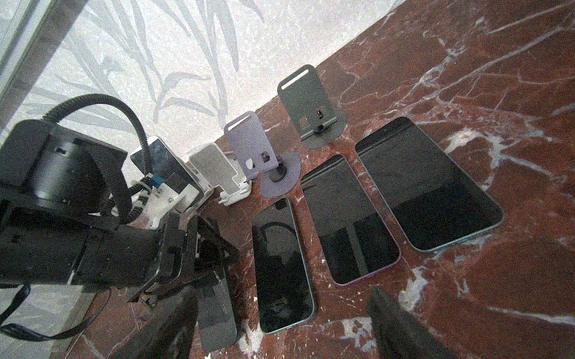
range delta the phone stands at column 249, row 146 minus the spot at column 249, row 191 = -6.8 cm.
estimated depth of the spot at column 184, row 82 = 51.1 cm.
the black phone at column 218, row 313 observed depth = 25.9 cm.
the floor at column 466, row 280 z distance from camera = 15.7 cm.
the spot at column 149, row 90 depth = 51.9 cm.
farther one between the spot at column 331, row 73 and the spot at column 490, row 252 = The spot at column 331, row 73.
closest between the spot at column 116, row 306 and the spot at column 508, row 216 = The spot at column 508, row 216.
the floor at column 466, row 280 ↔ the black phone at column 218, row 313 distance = 26.1 cm.
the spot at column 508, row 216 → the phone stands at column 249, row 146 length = 27.2 cm.
